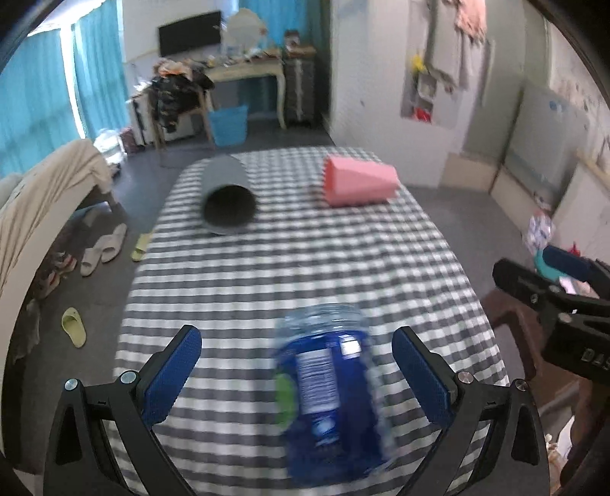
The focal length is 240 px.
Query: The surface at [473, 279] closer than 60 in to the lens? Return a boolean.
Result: true
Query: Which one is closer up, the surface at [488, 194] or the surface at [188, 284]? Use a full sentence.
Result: Comparing how far the surface at [488, 194] and the surface at [188, 284] are from the camera, the nearer is the surface at [188, 284].
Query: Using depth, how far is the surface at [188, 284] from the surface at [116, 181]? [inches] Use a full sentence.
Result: The direct distance between the surface at [188, 284] and the surface at [116, 181] works out to 85.4 in.
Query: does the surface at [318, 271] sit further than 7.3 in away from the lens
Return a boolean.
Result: true
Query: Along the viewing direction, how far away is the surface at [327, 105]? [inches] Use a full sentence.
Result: The distance between the lens and the surface at [327, 105] is 76.1 in.
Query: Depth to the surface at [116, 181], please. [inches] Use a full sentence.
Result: By my estimate, the surface at [116, 181] is 62.4 in from the camera.
